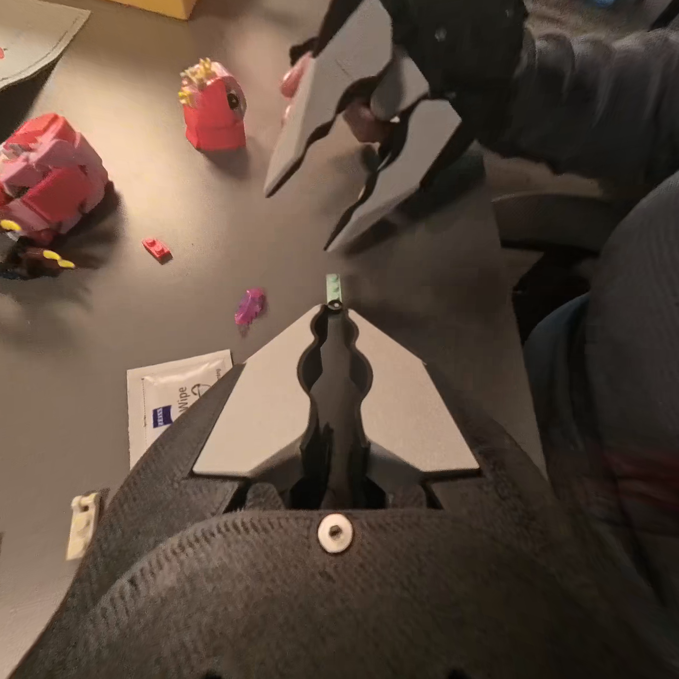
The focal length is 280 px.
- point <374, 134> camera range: 8.1 inches
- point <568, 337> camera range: 9.9 inches
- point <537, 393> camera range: 10.0 inches
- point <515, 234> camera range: 13.7 inches
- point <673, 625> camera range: 6.4 inches
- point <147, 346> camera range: 6.0 inches
